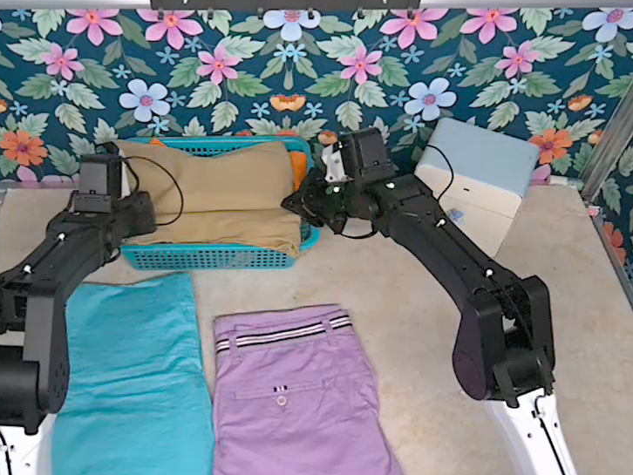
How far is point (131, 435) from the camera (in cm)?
90.1
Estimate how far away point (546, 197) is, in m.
1.230
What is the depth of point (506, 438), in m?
0.697
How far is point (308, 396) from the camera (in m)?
0.937
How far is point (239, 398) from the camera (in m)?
0.930
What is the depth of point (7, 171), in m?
1.253
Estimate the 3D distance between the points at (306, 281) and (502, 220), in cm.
33.6
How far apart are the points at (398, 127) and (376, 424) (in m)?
0.546
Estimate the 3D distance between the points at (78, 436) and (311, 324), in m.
0.382
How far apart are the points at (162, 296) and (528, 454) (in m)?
0.581
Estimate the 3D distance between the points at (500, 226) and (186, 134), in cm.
56.8
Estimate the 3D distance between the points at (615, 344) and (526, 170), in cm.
30.9
